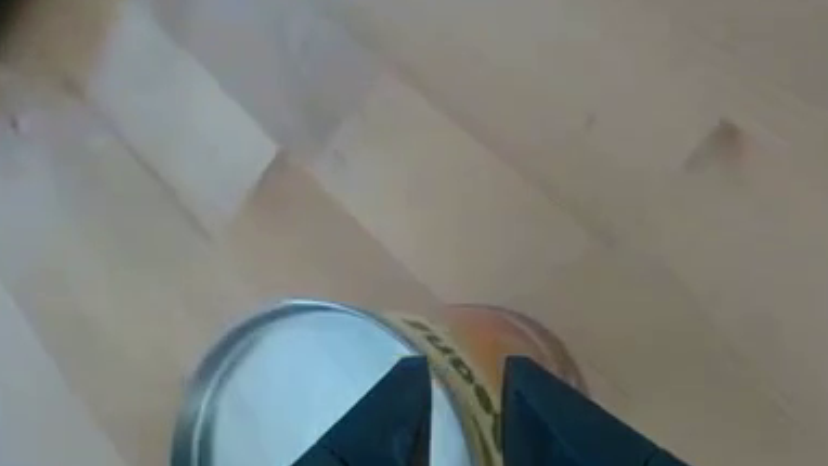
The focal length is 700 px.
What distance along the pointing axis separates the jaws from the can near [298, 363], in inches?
I'd say 1.4 in.

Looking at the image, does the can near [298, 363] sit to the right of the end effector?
Nope

